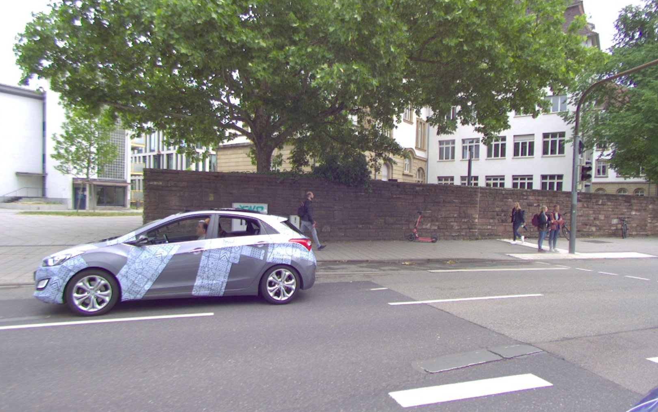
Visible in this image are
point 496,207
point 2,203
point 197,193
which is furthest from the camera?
point 2,203

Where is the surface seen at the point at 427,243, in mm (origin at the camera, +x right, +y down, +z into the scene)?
(3704, 1367, 15467)

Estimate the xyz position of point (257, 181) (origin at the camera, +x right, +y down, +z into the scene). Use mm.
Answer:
(-2478, -802, 13951)

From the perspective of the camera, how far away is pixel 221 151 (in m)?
37.2

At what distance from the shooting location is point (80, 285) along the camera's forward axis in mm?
5341

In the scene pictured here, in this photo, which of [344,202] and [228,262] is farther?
[344,202]

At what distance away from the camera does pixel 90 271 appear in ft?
17.6

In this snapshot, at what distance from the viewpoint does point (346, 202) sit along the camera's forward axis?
15.3 metres

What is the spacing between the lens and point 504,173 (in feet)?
124

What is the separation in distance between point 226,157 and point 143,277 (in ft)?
106

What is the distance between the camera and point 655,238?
20.6m

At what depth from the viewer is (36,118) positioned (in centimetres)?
4020

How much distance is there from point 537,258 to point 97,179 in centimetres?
3944

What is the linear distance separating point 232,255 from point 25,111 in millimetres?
45167

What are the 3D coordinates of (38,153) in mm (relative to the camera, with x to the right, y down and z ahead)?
(-29723, -5198, 40403)

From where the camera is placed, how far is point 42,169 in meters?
40.5

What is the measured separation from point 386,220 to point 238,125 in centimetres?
737

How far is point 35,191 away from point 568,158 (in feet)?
165

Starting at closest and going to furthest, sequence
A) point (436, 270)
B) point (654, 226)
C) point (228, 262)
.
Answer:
point (228, 262) → point (436, 270) → point (654, 226)

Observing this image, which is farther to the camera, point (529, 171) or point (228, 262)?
point (529, 171)

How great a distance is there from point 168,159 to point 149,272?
208ft

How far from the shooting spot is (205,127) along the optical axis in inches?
749

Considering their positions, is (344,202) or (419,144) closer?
(344,202)
